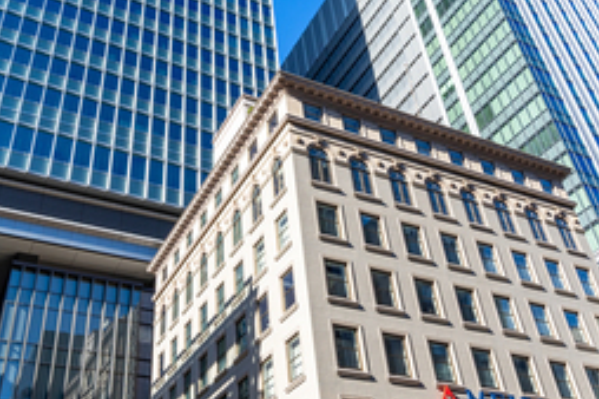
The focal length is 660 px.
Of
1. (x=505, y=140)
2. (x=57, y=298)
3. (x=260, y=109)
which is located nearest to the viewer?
(x=260, y=109)

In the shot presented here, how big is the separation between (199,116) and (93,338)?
25.6 m

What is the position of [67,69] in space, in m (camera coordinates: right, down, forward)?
(-22.36, -12.50, 62.02)

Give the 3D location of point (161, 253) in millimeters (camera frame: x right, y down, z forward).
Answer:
(-11172, 4298, 52786)

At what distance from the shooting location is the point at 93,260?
55.6 meters

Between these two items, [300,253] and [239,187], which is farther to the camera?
[239,187]

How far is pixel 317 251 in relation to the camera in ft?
106

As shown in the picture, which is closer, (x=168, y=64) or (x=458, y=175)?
(x=458, y=175)

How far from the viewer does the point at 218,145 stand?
50.1 meters

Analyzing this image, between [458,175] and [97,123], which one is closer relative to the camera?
[458,175]

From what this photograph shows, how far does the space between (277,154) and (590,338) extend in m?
20.9

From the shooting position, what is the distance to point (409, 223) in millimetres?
37273

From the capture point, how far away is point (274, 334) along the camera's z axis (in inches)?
1277

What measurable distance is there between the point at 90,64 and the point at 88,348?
91.2ft

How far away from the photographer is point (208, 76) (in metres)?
71.9

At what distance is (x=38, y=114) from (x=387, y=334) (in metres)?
40.6

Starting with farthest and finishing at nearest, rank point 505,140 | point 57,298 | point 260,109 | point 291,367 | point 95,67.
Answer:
point 505,140 > point 95,67 > point 57,298 > point 260,109 > point 291,367

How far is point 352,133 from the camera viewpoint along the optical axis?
3884 cm

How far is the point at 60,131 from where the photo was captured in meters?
58.3

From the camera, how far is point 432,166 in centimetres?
4101

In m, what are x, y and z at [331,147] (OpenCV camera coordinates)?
(1.72, -2.96, 37.17)

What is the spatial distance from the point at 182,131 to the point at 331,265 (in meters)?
37.4

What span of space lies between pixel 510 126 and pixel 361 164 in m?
44.6
